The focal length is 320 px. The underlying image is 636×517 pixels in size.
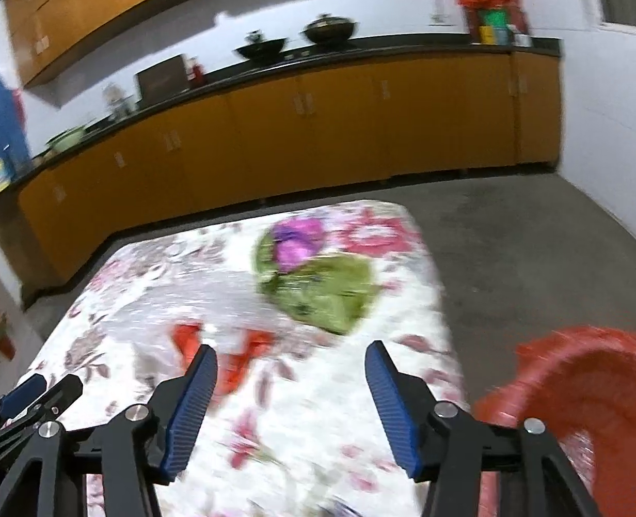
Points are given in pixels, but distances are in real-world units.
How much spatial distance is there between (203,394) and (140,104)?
2.431 m

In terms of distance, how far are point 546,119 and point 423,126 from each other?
0.821 metres

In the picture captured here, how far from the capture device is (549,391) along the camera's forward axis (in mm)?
205

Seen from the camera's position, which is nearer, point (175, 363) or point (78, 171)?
point (175, 363)

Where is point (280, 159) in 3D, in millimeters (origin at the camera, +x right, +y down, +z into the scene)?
(-195, -528, 1628)

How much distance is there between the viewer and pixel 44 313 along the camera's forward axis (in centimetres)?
134.5

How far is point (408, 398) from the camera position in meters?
0.077

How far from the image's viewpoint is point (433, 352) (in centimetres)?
25.5

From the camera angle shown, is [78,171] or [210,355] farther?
[78,171]

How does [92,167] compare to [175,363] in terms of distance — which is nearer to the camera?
[175,363]

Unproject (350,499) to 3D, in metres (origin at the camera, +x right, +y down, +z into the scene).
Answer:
(0.025, 0.158, 0.165)

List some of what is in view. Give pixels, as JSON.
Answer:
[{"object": "red basket", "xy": [602, 429]}]

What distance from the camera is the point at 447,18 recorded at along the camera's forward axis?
1.538 m

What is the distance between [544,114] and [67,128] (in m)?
3.528

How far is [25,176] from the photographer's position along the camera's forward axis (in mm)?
1155

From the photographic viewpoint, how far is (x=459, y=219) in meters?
1.356

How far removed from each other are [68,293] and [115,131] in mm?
1017

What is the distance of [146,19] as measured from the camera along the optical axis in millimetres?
1533
